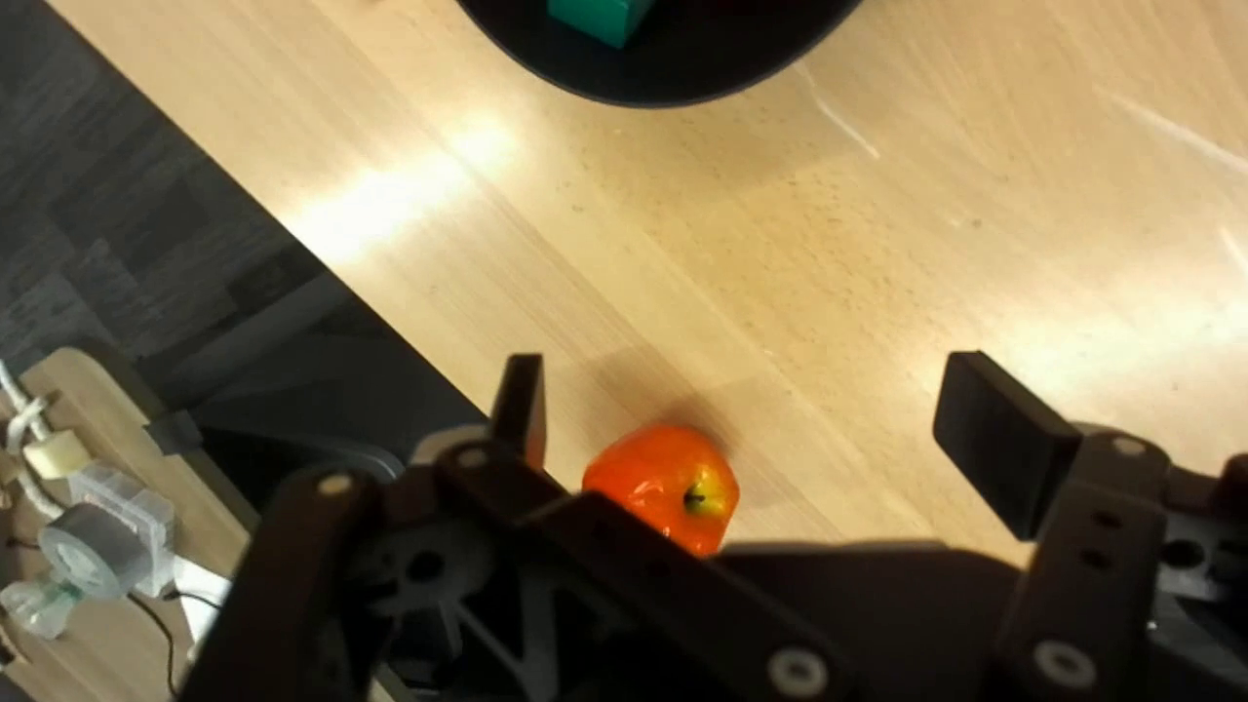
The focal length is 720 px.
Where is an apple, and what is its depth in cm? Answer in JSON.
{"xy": [663, 479], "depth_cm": 34.0}
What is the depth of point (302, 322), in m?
1.23
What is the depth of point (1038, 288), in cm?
29.5
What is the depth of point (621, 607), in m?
0.08
